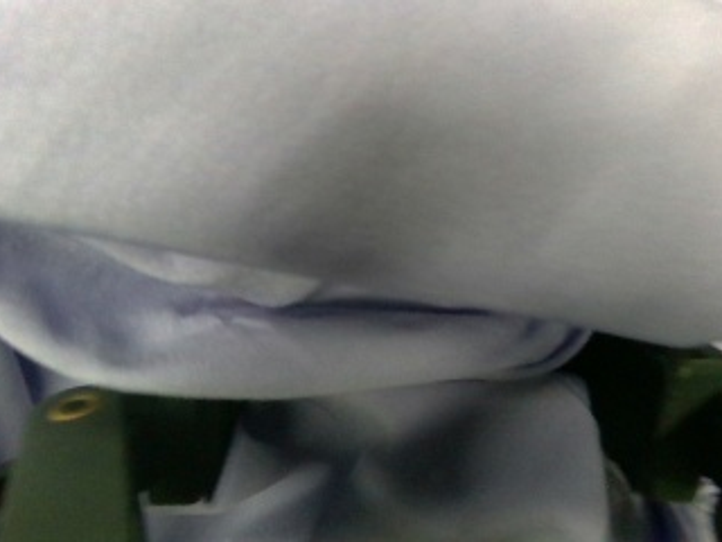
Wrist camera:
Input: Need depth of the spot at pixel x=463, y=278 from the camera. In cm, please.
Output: 6.9
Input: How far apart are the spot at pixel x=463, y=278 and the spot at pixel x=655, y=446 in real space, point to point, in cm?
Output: 4.6
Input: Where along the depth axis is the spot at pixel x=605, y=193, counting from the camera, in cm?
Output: 6.1
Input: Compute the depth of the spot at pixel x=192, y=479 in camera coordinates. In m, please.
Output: 0.079
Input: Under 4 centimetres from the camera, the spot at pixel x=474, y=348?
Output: no
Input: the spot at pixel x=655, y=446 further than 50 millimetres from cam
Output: yes
